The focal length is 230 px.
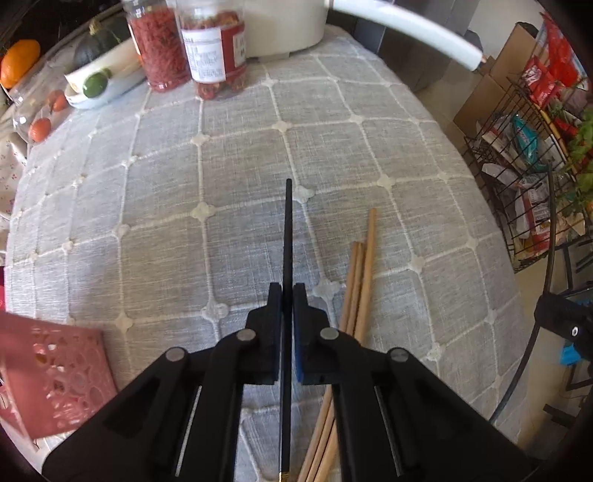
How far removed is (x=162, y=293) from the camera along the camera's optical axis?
0.434ft

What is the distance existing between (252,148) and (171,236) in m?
0.093

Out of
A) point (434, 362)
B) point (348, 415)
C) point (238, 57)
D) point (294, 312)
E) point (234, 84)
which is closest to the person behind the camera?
point (348, 415)

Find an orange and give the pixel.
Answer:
[18,62]

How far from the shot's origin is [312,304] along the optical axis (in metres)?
0.136

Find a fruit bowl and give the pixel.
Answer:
(92, 89)

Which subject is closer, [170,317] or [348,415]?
[348,415]

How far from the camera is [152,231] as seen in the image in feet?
0.480

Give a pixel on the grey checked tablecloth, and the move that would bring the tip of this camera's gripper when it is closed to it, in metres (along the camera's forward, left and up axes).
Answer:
[185, 204], offset (0.024, 0.074, 0.056)

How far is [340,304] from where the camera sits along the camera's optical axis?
0.136m

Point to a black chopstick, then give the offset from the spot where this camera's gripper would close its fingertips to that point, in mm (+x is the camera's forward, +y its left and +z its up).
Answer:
(287,237), offset (5, -1, 32)

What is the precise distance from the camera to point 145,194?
15.6cm

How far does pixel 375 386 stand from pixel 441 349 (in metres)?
0.109

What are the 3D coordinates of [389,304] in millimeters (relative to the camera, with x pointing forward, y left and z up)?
(136, -69, -48)

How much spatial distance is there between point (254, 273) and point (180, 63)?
0.779ft

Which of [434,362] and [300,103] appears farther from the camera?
[300,103]

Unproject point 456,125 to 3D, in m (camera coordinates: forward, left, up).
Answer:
(0.675, -0.708, 0.448)

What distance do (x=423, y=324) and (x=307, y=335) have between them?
10.8cm

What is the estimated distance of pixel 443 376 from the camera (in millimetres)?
115

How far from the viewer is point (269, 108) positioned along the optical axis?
190 mm

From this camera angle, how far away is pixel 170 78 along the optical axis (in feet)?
0.617

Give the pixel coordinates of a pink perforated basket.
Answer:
(55, 374)
